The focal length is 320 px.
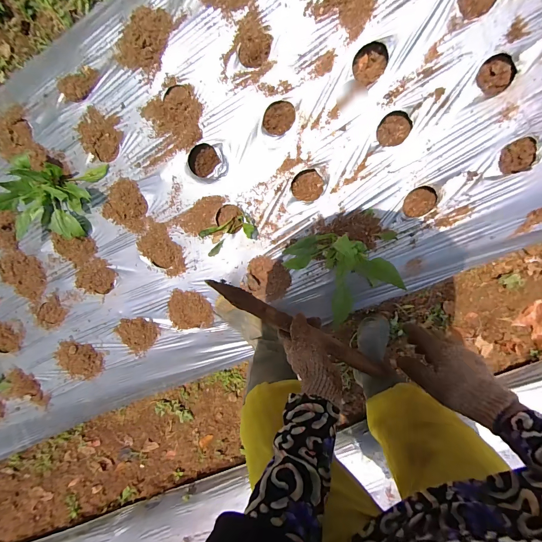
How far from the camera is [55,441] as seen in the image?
4.284ft

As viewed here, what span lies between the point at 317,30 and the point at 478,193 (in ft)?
1.658

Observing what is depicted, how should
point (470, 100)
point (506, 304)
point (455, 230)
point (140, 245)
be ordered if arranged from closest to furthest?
1. point (470, 100)
2. point (455, 230)
3. point (140, 245)
4. point (506, 304)

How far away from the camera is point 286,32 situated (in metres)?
0.704

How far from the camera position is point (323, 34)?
0.691m

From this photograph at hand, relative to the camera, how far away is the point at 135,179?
0.842m

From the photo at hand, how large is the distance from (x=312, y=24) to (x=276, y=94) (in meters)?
0.153

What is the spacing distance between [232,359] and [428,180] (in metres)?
0.767

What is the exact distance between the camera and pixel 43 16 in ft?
3.348

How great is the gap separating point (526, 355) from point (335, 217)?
0.761 metres

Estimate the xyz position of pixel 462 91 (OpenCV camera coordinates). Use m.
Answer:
(0.400, -0.375, 0.674)

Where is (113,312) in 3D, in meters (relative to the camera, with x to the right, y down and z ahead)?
(-0.466, 0.123, 0.952)

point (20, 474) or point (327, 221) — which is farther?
point (20, 474)

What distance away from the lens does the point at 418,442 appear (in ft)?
1.805

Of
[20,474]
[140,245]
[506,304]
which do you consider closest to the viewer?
[140,245]

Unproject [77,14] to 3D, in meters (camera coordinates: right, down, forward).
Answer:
(-0.582, -0.771, 0.971)

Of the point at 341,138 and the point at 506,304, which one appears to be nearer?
the point at 341,138

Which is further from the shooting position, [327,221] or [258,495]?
[327,221]

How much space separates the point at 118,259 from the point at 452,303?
100.9cm

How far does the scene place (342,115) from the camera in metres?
0.725

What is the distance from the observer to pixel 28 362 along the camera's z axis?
100.7 cm

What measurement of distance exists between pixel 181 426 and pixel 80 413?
0.369 metres

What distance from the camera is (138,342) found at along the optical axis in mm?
951
